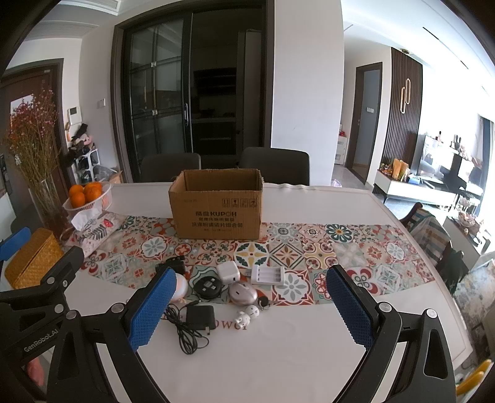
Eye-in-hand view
Question: If held right in front of the wrist camera, which would block less of the view, the silver mouse or the cardboard box at (213, 203)?
Answer: The silver mouse

Question: The left gripper takes the cardboard box at (213, 203) and the right gripper takes the silver mouse, both held across their width. Which gripper is closed further, right arm or left arm?
Answer: Right arm

